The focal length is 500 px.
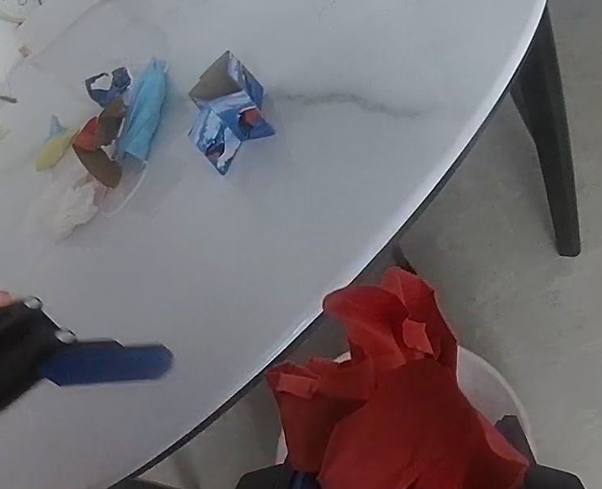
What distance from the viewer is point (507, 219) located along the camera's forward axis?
1064 mm

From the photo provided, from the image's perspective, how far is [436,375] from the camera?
8.9 centimetres

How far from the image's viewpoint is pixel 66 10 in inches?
34.10

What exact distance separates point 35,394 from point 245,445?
83.1 cm

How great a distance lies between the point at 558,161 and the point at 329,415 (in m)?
0.749

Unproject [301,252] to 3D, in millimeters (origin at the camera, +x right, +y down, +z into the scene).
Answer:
(0, 5, 291)

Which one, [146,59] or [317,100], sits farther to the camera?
[146,59]

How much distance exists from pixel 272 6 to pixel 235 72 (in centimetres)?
18.6

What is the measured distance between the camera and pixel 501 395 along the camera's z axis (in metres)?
0.420

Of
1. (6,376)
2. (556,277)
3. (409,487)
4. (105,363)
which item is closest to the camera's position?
(409,487)

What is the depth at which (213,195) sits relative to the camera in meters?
0.356

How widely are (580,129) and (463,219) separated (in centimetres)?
40.2

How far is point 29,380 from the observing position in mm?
178

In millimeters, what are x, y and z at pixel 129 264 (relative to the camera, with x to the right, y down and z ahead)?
(-132, 12, 365)

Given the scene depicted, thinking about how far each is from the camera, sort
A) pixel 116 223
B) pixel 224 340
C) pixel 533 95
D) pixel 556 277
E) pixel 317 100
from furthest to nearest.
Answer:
pixel 556 277
pixel 533 95
pixel 116 223
pixel 317 100
pixel 224 340

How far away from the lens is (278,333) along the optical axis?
271 millimetres

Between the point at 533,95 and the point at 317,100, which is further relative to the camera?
the point at 533,95

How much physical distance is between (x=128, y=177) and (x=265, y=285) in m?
0.211

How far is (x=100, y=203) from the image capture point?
16.95 inches

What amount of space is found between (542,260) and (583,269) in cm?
9.4

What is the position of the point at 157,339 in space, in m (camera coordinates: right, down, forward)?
(-0.096, 0.059, 0.313)

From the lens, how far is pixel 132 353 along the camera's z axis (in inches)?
7.93

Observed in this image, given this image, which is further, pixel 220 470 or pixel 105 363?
pixel 220 470
